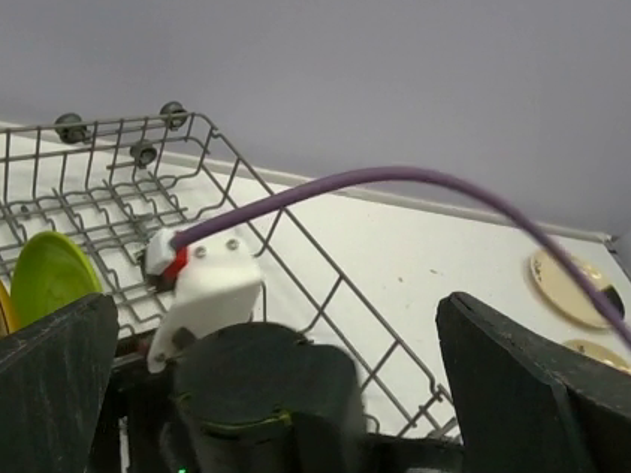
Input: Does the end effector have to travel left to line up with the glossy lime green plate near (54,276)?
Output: Yes.
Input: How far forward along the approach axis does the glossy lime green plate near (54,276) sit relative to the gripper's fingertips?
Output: 17.4 cm ahead.
